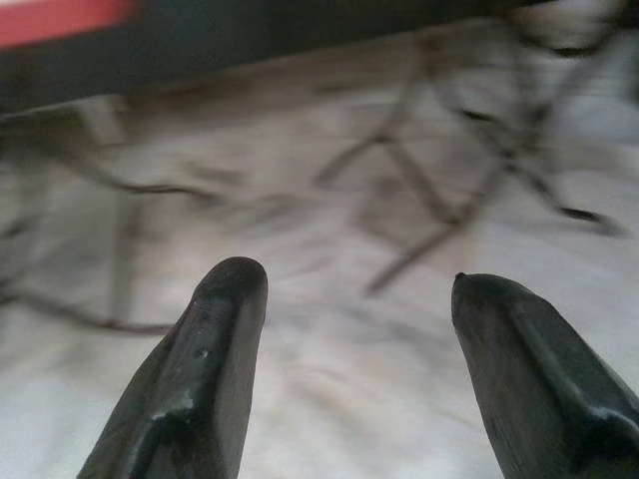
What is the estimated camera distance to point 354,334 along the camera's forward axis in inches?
34.71

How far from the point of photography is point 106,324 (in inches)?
35.52

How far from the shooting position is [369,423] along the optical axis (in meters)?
0.790

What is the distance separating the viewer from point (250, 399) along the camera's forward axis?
3.28 inches

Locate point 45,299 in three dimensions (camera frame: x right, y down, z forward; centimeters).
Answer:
(-66.5, 13.8, 93.1)

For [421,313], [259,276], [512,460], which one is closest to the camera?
[512,460]

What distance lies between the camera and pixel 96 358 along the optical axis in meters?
0.874

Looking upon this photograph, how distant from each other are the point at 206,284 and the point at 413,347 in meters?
0.833

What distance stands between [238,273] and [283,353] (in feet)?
2.687

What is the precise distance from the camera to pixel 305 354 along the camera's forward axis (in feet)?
2.838

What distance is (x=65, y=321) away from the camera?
36.72 inches

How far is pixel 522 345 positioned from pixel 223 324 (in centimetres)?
5.1

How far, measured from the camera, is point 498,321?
78 mm

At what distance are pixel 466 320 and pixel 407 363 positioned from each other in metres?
0.794

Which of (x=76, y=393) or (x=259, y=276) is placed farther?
(x=76, y=393)

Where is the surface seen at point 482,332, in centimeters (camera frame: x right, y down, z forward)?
(3.2, 1.9, 8.6)

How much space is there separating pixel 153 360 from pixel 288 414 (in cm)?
81.2

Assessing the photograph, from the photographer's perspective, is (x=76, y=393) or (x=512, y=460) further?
(x=76, y=393)

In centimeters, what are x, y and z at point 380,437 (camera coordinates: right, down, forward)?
(9.6, 37.7, 77.6)

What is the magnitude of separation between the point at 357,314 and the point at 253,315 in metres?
0.839

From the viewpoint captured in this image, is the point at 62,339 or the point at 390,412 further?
the point at 62,339

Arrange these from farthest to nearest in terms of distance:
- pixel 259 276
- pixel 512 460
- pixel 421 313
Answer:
pixel 421 313 > pixel 259 276 > pixel 512 460

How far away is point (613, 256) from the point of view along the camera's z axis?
93.0 centimetres
